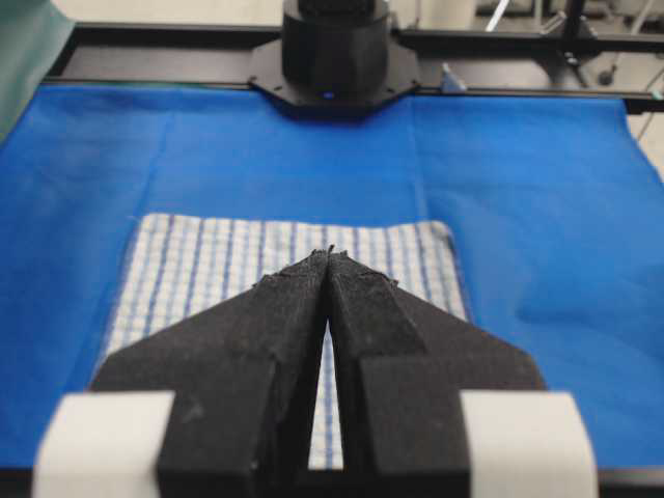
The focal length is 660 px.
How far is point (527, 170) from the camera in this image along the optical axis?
66.8cm

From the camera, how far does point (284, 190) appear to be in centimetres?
62.8

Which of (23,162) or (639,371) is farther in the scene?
(23,162)

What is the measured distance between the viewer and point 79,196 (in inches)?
23.94

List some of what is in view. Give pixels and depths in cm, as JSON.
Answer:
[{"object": "towel", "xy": [209, 270], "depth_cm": 54.0}]

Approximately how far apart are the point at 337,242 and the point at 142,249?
166mm

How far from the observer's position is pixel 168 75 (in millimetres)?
768

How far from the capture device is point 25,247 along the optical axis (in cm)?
55.3

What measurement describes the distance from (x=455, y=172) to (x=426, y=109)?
0.378ft

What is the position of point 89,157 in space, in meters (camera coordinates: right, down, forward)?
(-0.229, -0.087, 0.655)

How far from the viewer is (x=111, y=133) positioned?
68.9cm

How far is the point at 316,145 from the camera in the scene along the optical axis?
68.6 centimetres

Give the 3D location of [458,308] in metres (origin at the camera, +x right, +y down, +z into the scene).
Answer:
(0.107, 0.050, 0.513)

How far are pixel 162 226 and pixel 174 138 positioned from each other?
14.2 cm

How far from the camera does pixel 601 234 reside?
591mm

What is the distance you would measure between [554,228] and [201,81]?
0.42 meters

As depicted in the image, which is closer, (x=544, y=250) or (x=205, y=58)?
(x=544, y=250)
